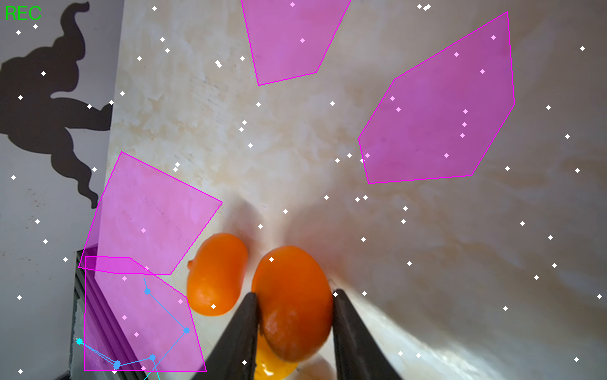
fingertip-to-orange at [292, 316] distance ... 0.6 inches.
